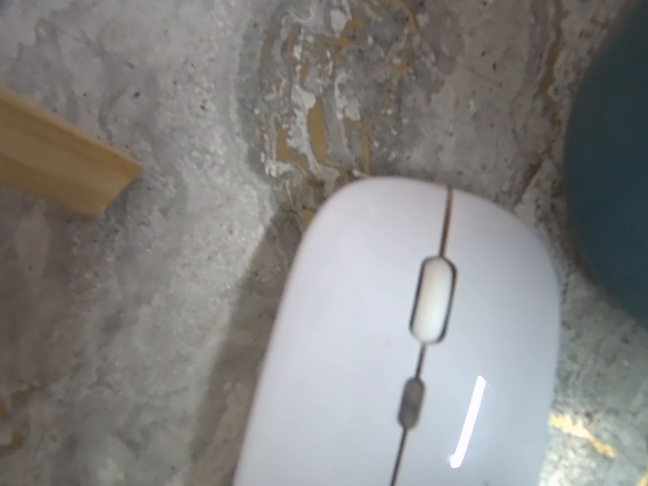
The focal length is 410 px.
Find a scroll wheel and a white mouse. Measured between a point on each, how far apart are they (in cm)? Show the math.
Scroll wheel: pixel (434, 293), depth ≈ 7.6 cm
White mouse: pixel (385, 485), depth ≈ 7.4 cm
Offset across the image ≈ 3.3 cm
Depth offset = 7.6 - 7.4 = 0.2 cm
Distance = √(offset across the image² + depth offset²) = √(3.3² + 0.2²) = 3.3 cm
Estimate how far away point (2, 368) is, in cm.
9.6
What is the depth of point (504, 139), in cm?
9.9
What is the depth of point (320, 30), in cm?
9.9
